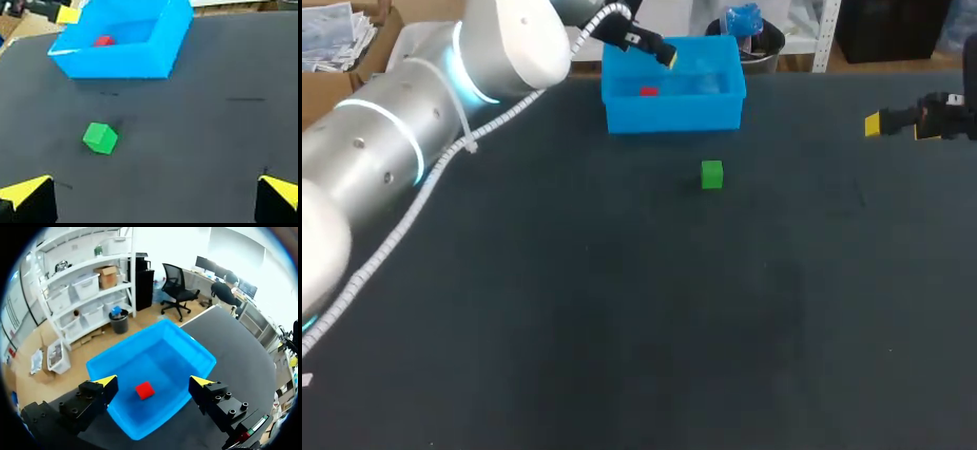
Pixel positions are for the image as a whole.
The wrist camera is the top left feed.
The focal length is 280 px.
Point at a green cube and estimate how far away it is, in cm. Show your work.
Pixel: (102, 136)
Opposite edges: (83, 136), (117, 141)
Apparent size = sqrt((117 - 83)^2 + (141 - 136)^2) = 34 px
Actual size ≈ 4.6 cm
Depth = focal length * actual size / apparent size = 280 * 4.6 / 34 = 37.9 cm
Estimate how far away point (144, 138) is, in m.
0.359
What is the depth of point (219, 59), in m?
0.402
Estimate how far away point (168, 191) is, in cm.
29.4
